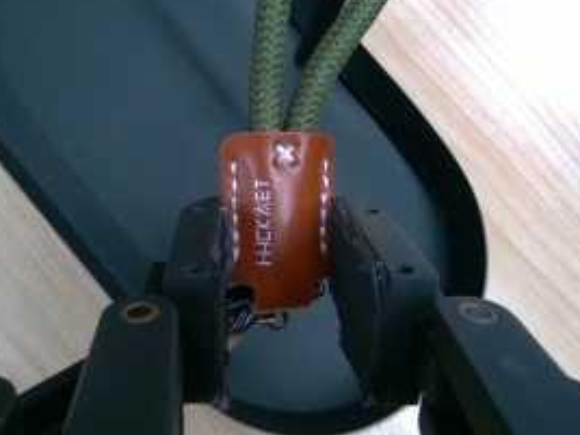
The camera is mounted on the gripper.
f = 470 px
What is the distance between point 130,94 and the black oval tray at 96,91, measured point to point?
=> 1.7cm
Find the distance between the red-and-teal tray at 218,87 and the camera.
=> no red-and-teal tray in view
